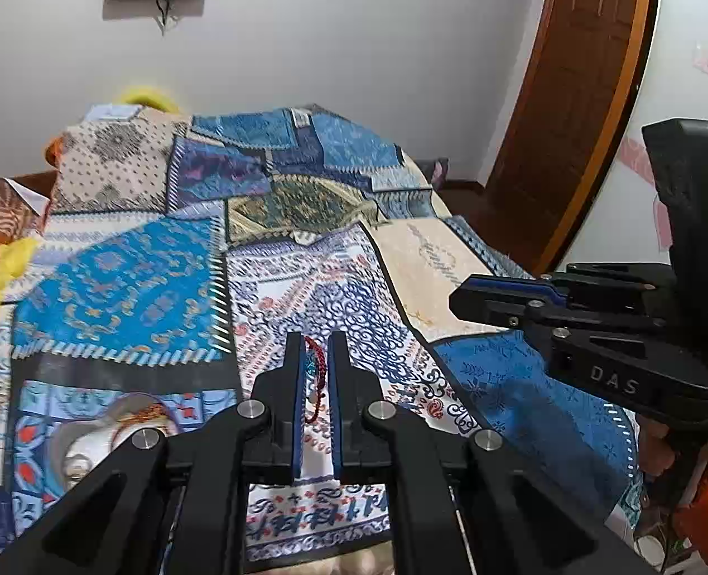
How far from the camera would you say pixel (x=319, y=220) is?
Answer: 0.50m
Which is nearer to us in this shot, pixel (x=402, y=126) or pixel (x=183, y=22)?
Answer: pixel (x=183, y=22)
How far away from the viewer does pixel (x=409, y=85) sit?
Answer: 1.54m
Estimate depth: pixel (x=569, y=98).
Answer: 1.44m
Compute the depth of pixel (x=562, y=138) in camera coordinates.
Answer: 1.55m
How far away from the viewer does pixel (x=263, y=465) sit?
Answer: 0.07m
